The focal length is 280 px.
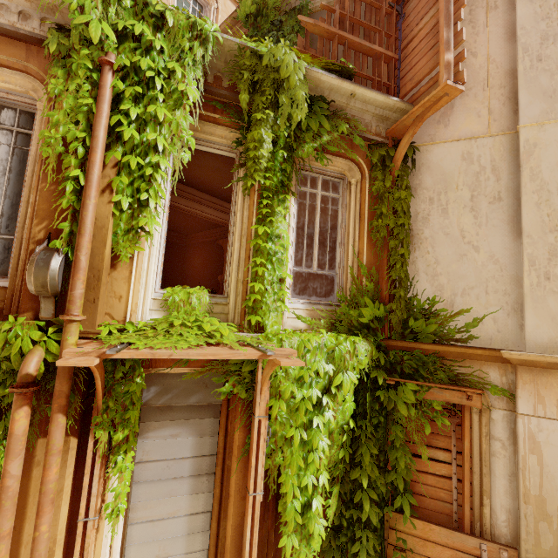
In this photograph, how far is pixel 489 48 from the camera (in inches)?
211

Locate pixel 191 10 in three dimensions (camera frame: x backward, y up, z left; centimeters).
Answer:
(-952, 915, 299)

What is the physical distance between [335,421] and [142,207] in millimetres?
4470

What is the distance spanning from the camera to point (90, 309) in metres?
3.57

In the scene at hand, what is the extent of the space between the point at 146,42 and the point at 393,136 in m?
4.52

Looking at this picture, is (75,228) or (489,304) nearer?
(75,228)

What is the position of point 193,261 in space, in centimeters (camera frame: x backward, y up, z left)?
(-1362, 87, 415)

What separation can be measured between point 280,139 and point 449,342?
15.2 ft

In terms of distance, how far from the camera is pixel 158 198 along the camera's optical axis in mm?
4055

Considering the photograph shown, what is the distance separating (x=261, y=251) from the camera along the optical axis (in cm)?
462

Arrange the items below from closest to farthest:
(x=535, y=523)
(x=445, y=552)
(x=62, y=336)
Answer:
(x=62, y=336)
(x=535, y=523)
(x=445, y=552)

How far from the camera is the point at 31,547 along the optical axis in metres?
3.01

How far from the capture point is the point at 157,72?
388cm

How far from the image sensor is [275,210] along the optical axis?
15.4ft

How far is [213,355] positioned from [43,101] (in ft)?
14.4

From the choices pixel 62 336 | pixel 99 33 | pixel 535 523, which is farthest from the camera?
pixel 535 523

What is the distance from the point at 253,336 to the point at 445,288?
361 centimetres

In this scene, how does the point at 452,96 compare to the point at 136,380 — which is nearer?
the point at 136,380

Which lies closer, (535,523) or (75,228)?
(75,228)

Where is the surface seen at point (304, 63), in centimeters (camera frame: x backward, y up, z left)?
(-448, 347, -41)

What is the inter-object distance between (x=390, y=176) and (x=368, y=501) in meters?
5.75

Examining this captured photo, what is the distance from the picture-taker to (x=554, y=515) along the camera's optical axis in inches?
158

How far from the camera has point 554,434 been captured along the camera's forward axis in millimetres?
4121
